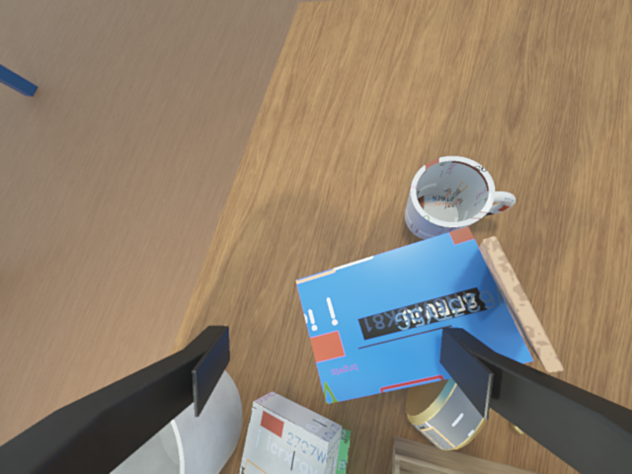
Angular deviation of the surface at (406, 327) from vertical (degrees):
90 deg
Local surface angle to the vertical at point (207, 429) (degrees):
3 deg
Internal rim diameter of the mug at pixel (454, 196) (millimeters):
63 mm
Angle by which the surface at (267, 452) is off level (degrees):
13 deg
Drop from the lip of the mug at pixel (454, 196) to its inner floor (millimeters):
79 mm
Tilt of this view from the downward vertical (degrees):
19 deg
